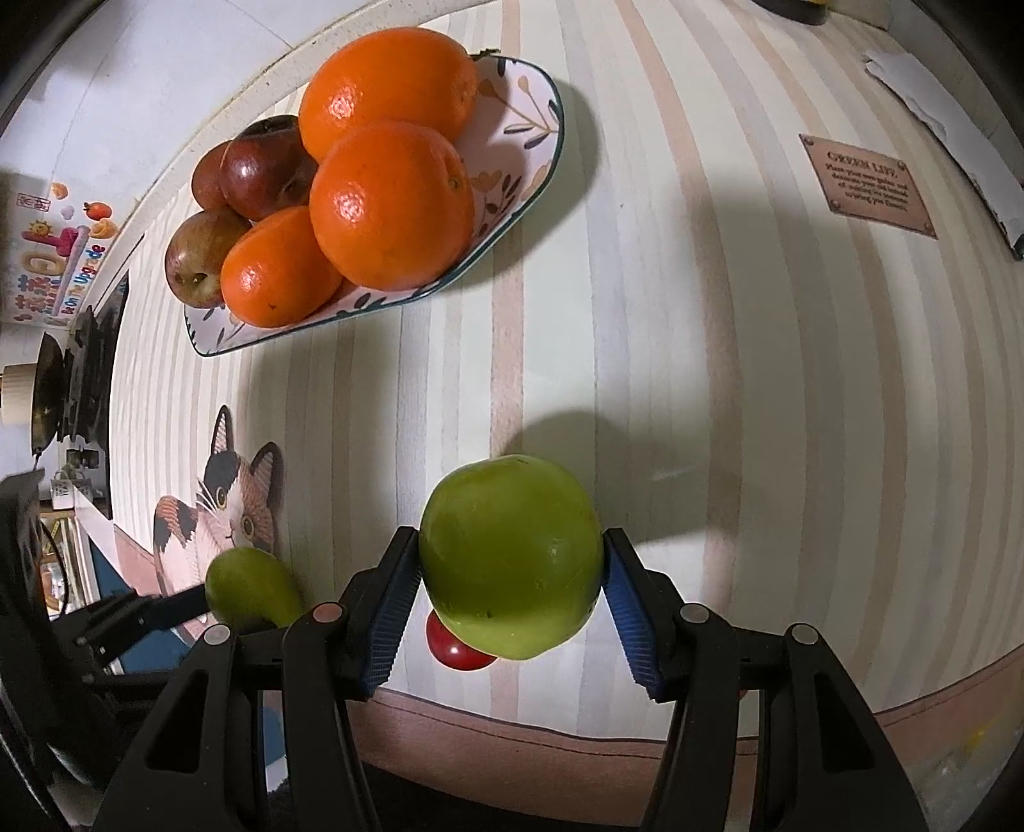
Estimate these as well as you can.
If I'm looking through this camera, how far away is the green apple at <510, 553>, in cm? About 9.0cm
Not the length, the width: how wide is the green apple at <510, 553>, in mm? About 50mm
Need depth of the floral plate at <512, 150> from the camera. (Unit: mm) About 142mm
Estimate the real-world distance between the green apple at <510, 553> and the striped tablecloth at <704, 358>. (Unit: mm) About 97mm
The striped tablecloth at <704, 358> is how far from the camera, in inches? About 5.0in
